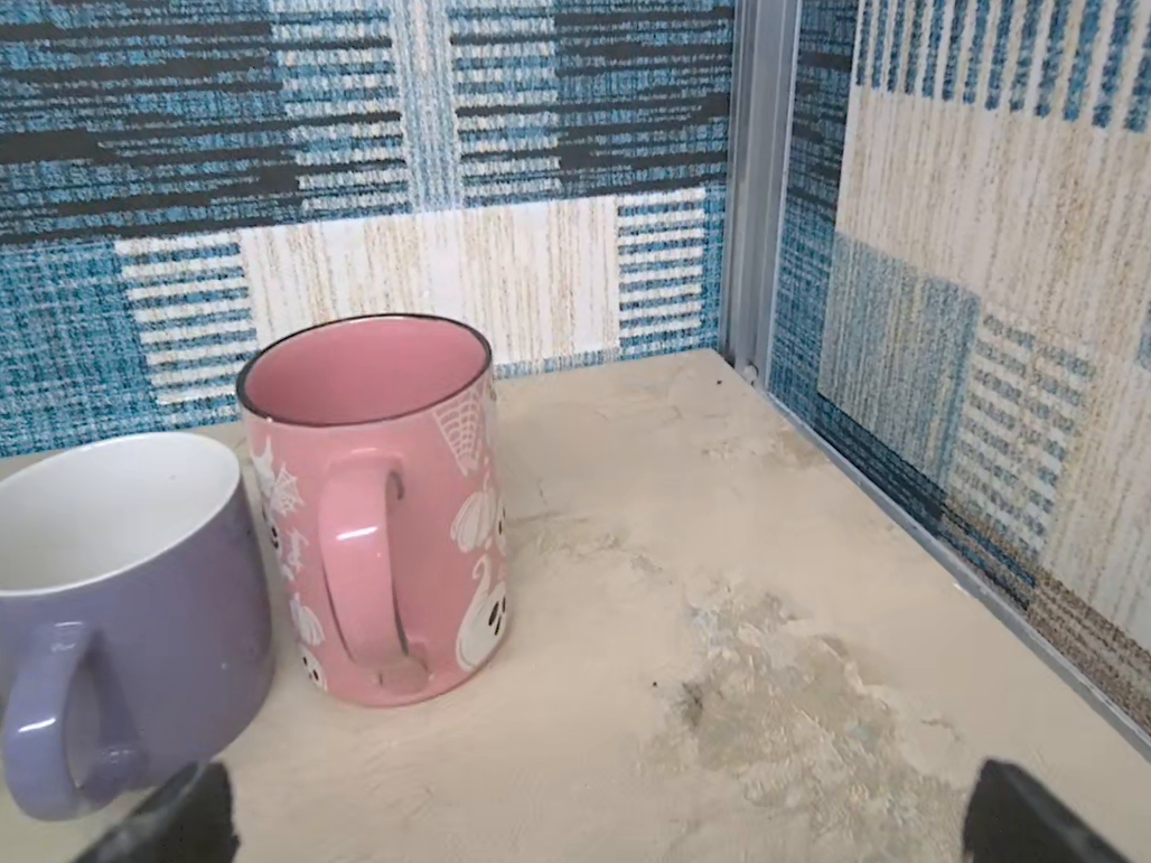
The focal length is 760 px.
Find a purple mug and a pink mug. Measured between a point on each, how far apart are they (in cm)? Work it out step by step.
Purple mug: pixel (95, 687), depth: about 22.1 cm
Pink mug: pixel (372, 393), depth: about 30.6 cm
Gap across the image: about 9.7 cm
Depth gap = 30.6 - 22.1 = 8.5 cm
Straight-line distance = sqrt(gap across the image^2 + depth gap^2) = sqrt(9.7^2 + 8.5^2) = 12.9 cm
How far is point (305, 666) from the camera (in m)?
0.303
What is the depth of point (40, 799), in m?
0.198
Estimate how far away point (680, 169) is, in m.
0.556
